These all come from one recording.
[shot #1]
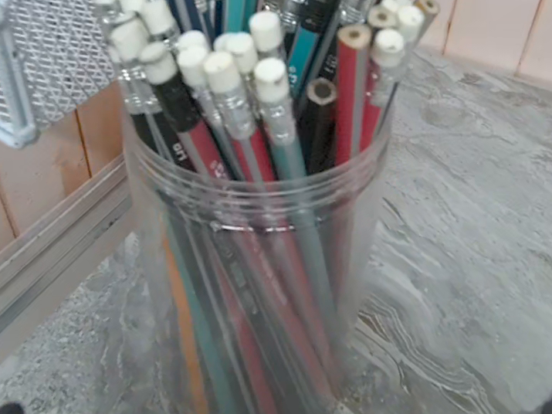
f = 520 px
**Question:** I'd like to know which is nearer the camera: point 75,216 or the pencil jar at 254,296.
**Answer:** The pencil jar at 254,296.

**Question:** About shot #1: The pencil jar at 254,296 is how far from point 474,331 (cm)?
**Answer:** 15.7 centimeters.

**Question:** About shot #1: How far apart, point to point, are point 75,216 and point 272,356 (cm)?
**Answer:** 21.8 centimeters.

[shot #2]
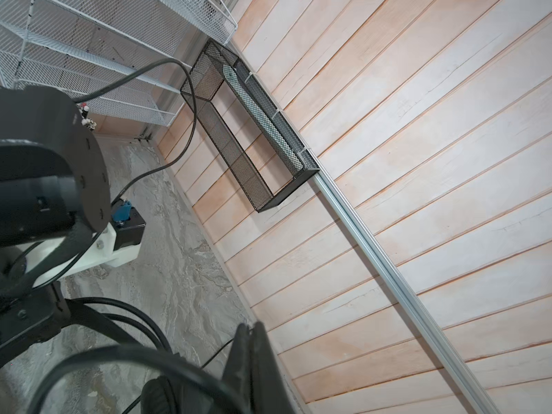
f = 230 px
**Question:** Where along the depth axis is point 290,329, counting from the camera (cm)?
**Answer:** 65.9 centimeters.

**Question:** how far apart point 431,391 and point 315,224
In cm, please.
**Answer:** 40.6 centimeters.

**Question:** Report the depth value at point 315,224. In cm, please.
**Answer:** 59.6 centimeters.

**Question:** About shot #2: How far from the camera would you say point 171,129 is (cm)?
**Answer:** 72.6 centimeters.

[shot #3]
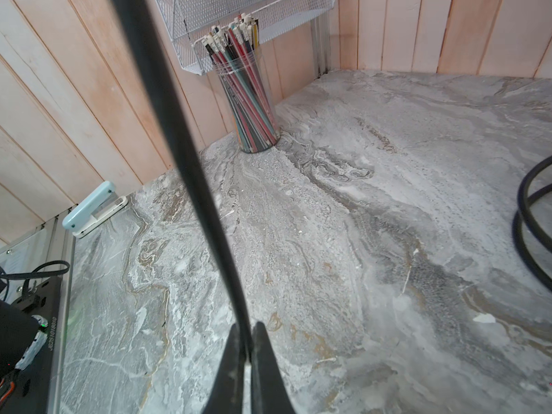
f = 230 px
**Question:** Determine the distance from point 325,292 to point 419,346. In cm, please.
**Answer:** 7.3 centimeters.

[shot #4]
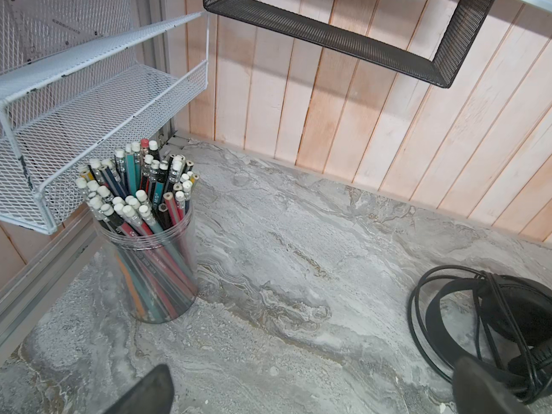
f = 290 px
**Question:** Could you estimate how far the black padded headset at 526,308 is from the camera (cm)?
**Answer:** 35.6 centimeters.

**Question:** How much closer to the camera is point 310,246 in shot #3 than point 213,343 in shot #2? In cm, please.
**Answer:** 25.7 centimeters.

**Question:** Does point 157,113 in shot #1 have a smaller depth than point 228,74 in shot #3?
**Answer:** Yes.

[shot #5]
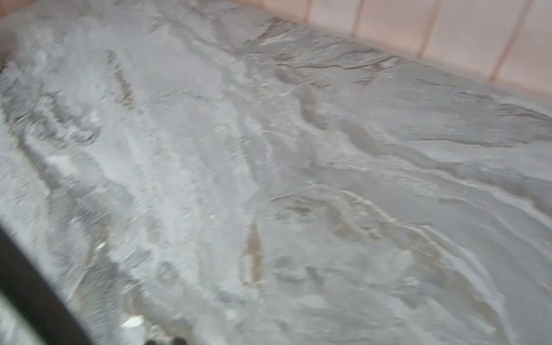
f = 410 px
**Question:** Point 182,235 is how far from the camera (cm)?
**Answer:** 30.3 centimeters.

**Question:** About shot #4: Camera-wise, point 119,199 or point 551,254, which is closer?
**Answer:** Point 119,199.

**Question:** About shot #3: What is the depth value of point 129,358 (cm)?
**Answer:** 21.6 centimeters.

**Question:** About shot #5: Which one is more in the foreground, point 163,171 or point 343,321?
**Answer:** Point 343,321.

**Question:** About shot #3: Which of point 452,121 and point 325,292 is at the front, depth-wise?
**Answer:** Point 325,292.

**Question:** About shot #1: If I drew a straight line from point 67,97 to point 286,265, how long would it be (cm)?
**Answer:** 8.3 centimeters.

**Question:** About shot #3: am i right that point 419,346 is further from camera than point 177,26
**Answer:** No.

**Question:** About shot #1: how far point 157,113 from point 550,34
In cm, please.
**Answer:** 43.5 centimeters.

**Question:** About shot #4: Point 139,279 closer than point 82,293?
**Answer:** Yes.

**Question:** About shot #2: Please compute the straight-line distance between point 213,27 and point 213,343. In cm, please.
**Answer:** 64.8 centimeters.

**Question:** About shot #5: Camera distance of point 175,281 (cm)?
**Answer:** 27.9 centimeters.

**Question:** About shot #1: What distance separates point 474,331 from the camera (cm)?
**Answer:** 27.9 centimeters.

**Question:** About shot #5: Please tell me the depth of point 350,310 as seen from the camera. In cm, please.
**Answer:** 28.3 centimeters.

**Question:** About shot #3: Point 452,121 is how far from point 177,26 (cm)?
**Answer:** 48.9 centimeters.

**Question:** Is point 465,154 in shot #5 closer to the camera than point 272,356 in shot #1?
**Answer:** No.

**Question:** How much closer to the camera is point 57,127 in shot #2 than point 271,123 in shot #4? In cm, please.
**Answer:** 52.3 centimeters.

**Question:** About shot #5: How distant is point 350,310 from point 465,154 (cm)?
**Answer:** 17.2 centimeters.

